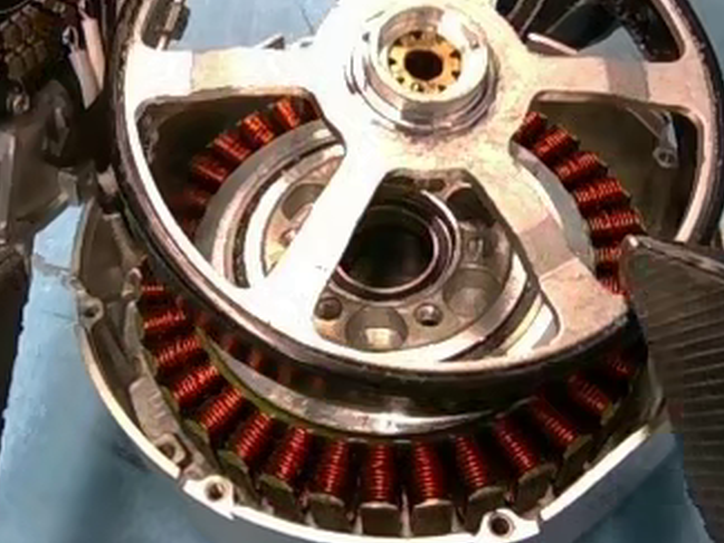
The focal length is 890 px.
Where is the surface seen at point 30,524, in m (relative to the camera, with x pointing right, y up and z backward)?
(-0.053, -0.040, -0.139)

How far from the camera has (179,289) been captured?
10.2 centimetres

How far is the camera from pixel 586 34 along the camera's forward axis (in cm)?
13.6

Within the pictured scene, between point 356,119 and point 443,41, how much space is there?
0.015m

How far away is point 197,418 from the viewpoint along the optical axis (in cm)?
11.6

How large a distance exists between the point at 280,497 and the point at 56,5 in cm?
7.1

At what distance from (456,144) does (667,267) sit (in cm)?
2.7

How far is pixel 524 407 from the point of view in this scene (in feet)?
0.376

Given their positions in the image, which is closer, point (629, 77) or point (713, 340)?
point (713, 340)

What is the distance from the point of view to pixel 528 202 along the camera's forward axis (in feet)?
0.348

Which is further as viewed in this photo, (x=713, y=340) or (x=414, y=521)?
(x=414, y=521)

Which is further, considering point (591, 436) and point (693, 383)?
point (591, 436)

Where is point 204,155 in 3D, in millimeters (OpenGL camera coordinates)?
(-22, 16, -119)

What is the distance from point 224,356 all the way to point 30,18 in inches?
2.02

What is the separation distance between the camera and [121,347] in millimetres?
125

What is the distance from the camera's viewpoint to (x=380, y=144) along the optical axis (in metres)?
0.105

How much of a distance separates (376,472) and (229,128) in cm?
5.0

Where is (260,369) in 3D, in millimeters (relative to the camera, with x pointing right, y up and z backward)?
(-13, -13, -115)

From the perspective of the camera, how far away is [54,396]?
5.98 inches

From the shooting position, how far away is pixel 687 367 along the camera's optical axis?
9.5cm
